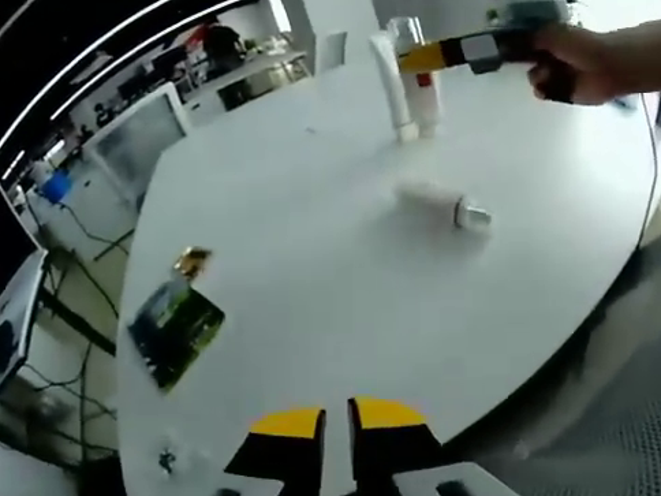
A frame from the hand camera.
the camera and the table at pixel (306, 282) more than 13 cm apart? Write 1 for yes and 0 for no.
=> 1
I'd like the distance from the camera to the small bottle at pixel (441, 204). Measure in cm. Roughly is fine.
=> About 29 cm.
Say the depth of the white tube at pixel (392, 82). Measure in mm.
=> I'd say 361 mm.
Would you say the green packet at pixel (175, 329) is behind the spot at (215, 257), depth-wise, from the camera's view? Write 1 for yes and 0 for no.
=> 0
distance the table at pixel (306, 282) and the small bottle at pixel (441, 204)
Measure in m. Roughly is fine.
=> Around 0.16 m.
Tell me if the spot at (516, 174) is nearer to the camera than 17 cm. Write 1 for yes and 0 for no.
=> 0
